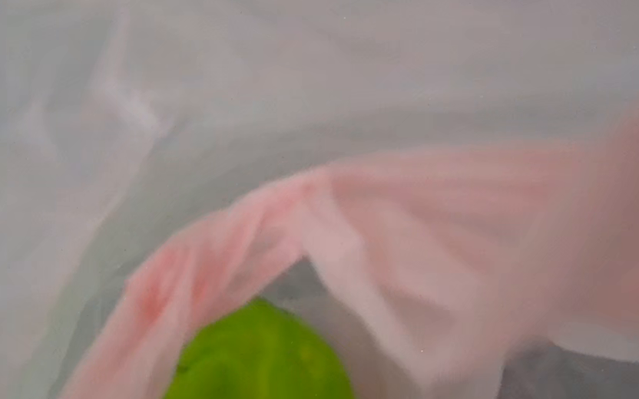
[INFO] the point at 82,119 depth from viewpoint: 19 centimetres
[INFO] estimated 3D distance, the point at 626,136 to the point at 324,80: 9 centimetres
[INFO] the point at 151,99 observed depth: 19 centimetres
[INFO] the point at 626,136 range from camera: 16 centimetres
[INFO] the point at 610,359 to the point at 135,72 straight line: 18 centimetres
[INFO] the point at 135,72 depth estimate: 20 centimetres
[INFO] depth of the point at 256,15: 19 centimetres
